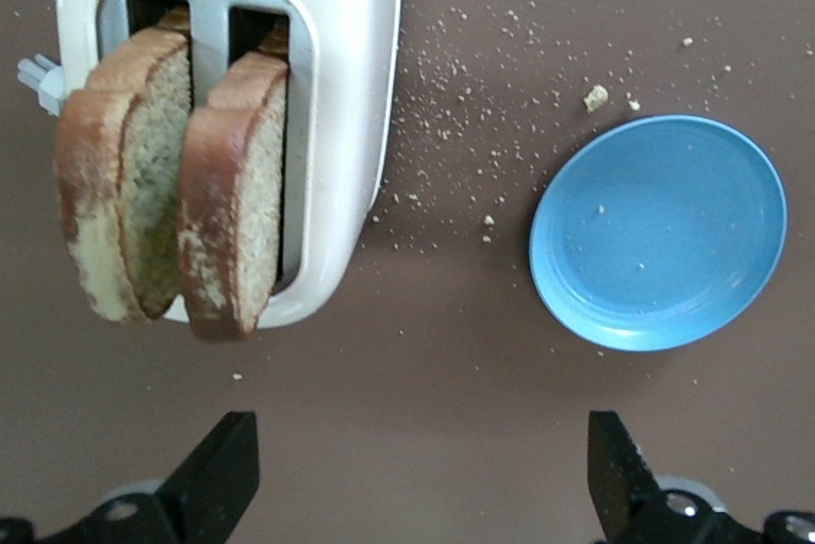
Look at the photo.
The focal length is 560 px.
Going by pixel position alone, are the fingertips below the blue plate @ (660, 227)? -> Yes.
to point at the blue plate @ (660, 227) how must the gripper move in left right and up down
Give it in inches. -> 6.6 in to the right, 1.0 in up.
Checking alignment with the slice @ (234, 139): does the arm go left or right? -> Left.
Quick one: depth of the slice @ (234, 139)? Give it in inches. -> 7.3 in.
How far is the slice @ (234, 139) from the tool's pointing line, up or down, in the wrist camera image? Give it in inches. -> 3.3 in up.
